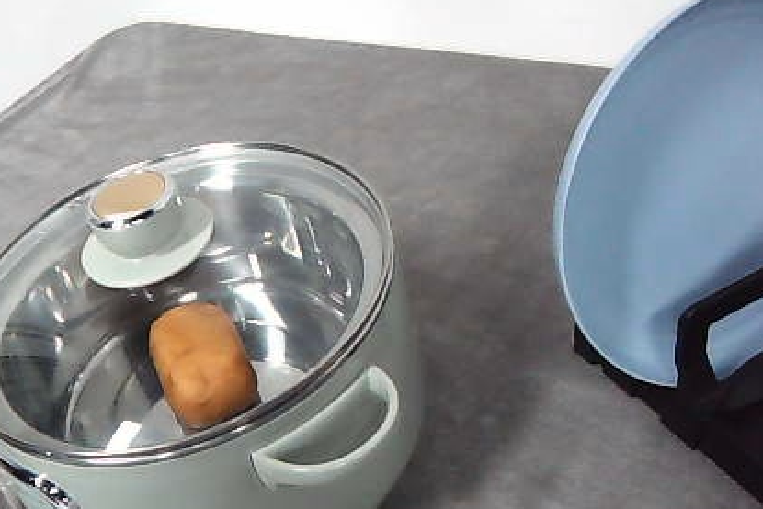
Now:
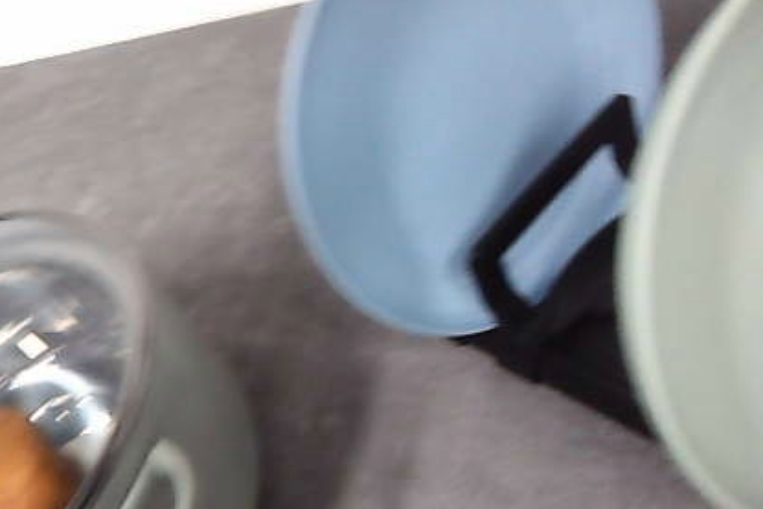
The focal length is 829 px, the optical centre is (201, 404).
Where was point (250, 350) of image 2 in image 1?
[426, 340]
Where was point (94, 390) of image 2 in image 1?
[286, 327]
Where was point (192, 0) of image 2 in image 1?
[453, 30]
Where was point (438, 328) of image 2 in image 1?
[626, 368]
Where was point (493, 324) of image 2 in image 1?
[674, 383]
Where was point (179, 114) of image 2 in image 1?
[410, 123]
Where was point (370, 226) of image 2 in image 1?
[605, 258]
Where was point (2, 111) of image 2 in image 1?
[239, 69]
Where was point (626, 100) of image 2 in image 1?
out of view
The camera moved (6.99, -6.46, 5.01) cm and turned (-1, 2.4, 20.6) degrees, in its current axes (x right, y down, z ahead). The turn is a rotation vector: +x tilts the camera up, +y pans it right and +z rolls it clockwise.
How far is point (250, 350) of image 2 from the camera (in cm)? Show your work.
In image 1: (426, 340)
Lens distortion: small
Without the rotation = (426, 340) rotated by (1, -2.4, -20.6) degrees = (351, 258)
Shift in x = 351 − 250 = 101 px
Pixels from centre = 351 − 201 = 150 px
Depth = (focal length × move right − pixels from centre × move ahead) ÷ shift = (829 × 6.99 − 150 × 5.01) ÷ 101 = (5794.71 − 751.5) ÷ 101 = 5043.21 ÷ 101 = 49.9 cm
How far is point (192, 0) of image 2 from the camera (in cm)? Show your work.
In image 1: (453, 30)
Lens distortion: small
Without the rotation = (453, 30) rotated by (1, -2.4, -20.6) degrees = (269, -43)
Shift in x = 269 − 192 = 77 px
Pixels from centre = 269 − 201 = 68 px
Depth = (focal length × move right − pixels from centre × move ahead) ÷ shift = (829 × 6.99 − 68 × 5.01) ÷ 77 = (5794.71 − 340.68) ÷ 77 = 5454.03 ÷ 77 = 70.8 cm
